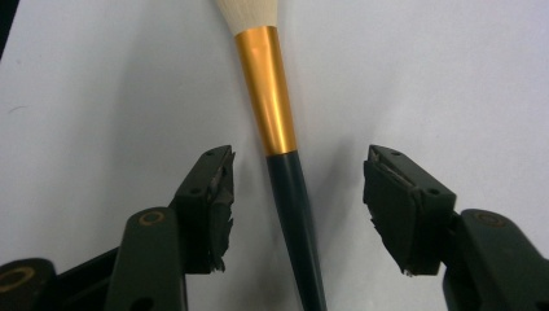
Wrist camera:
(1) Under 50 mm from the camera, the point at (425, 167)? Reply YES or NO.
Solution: NO
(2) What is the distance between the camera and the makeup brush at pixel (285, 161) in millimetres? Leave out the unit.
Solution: 104
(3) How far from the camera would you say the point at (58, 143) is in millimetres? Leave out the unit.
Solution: 110
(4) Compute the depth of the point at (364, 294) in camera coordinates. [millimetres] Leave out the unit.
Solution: 123
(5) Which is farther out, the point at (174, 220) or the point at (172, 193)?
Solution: point at (172, 193)
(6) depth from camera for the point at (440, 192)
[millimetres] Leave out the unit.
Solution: 66
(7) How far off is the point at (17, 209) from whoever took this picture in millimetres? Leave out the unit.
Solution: 112
